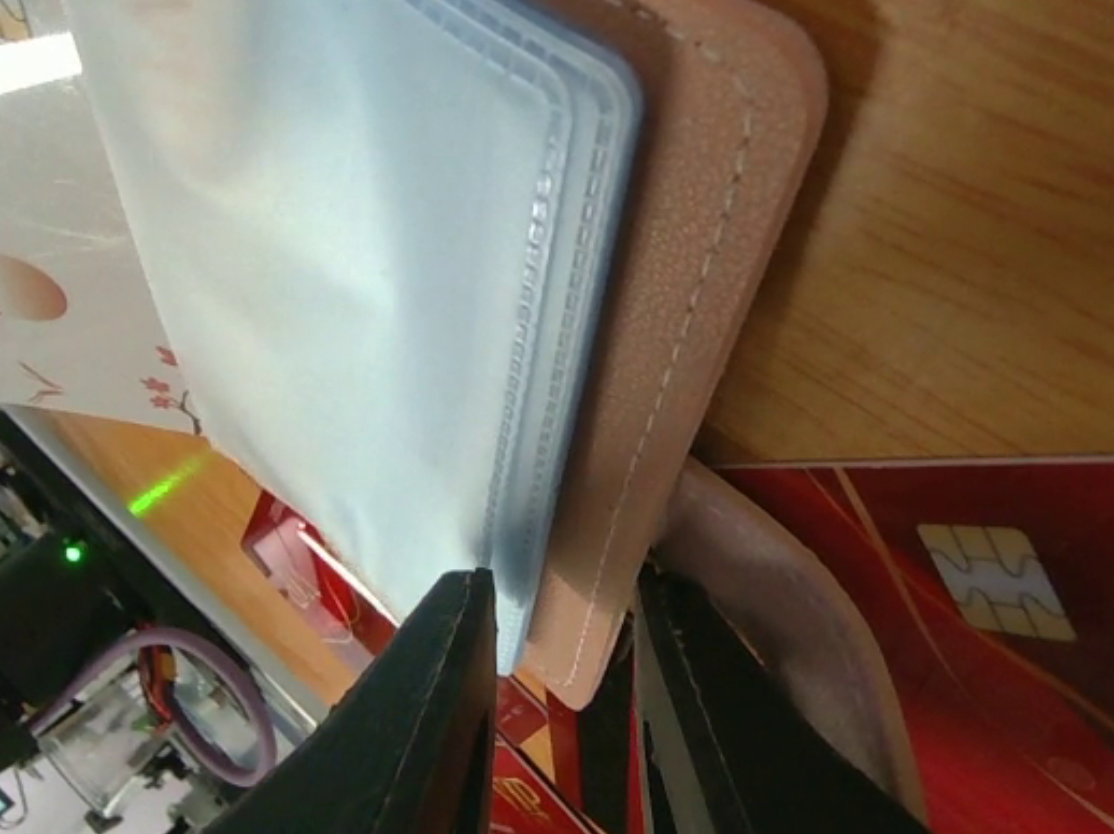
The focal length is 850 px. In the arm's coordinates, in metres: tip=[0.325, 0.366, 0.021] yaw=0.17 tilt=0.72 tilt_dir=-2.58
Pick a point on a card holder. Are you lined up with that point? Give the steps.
Card holder: at (734, 89)
Going straight down, the gripper lands at: (579, 597)
Error right in the picture ≈ 0.010 m
Error up in the picture ≈ 0.064 m
Picture right, in the arm's axes = (cos(yaw), sin(yaw)) = (cos(0.17), sin(0.17)) = (0.986, 0.169)
Picture up, in the arm's axes = (-sin(yaw), cos(yaw)) = (-0.169, 0.986)
Move = error right × picture right + error up × picture up = 0.010 × (0.986, 0.169) + 0.064 × (-0.169, 0.986) = (-0.001, 0.065) m
Target = tip + move = (0.325, 0.366) + (-0.001, 0.065) = (0.324, 0.431) m
Length of the move = √((-0.001)² + 0.065²) = 0.065 m
Lined up (within 0.02 m)? 0.065 ≥ 0.02, so no
